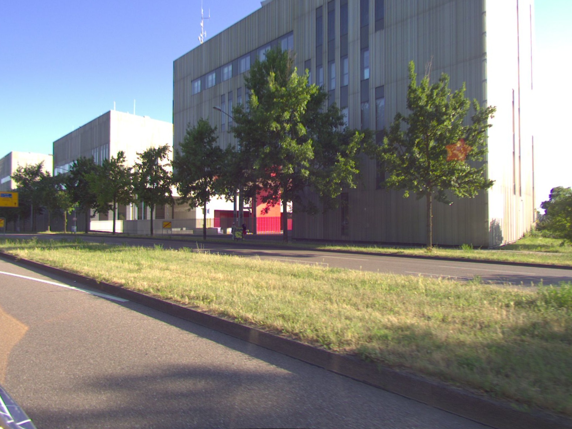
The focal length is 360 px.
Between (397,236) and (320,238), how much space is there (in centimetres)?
706

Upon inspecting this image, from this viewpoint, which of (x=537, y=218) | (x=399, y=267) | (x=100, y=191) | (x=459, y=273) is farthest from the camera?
(x=100, y=191)

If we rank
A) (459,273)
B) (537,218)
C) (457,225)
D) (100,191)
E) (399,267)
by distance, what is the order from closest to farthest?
1. (459,273)
2. (399,267)
3. (457,225)
4. (537,218)
5. (100,191)

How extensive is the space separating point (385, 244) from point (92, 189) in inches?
1805

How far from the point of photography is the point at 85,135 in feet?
237

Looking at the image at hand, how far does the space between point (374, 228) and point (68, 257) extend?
21.0 metres

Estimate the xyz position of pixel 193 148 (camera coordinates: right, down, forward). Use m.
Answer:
(-7.96, -5.53, 30.49)

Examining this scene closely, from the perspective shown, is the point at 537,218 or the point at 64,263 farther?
the point at 537,218

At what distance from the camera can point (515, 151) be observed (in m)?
28.7

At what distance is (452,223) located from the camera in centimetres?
2394

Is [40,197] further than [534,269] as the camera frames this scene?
Yes

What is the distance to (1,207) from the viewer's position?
2771 inches

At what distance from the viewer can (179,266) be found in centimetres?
1007

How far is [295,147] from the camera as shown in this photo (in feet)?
68.8

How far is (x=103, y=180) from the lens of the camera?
144ft

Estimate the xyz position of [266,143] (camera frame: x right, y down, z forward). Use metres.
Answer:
(-1.17, -4.22, 21.85)

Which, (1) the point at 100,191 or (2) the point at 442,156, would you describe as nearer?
(2) the point at 442,156

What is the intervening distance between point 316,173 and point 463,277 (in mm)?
12974

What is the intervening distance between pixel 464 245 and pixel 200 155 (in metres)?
20.8

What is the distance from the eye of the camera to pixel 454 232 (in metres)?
23.8

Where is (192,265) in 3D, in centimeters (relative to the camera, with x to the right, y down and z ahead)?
(-270, 143, 1028)

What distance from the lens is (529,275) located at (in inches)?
435

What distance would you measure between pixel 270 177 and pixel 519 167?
71.2ft
